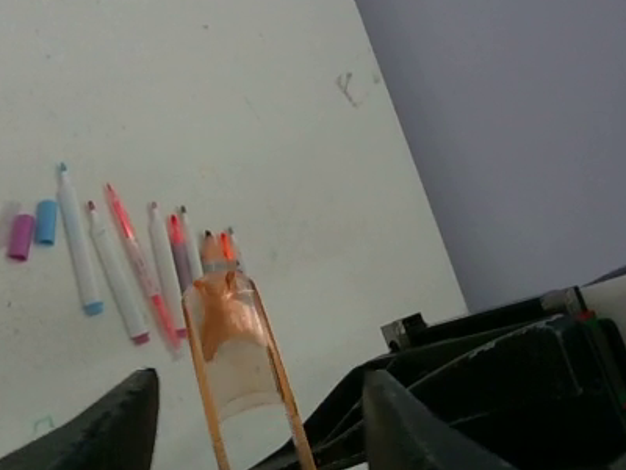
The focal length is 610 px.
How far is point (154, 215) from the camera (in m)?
0.494
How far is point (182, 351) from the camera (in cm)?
48.3
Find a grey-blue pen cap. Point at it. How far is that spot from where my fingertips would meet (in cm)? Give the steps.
Where the fingertips would meet: at (268, 370), depth ≈ 14.8 cm
Grey-blue pen cap: at (47, 210), depth ≈ 42.7 cm
Forward = object depth − fingertip depth = 42.7 − 14.8 = 27.9 cm
Right of the fingertips ≈ -17.1 cm
Down from the fingertips ≈ -6.5 cm
Distance = √(forward² + right² + down²) = √(27.9² + (-17.1)² + (-6.5)²) = 33.4 cm
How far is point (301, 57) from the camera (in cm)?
68.9
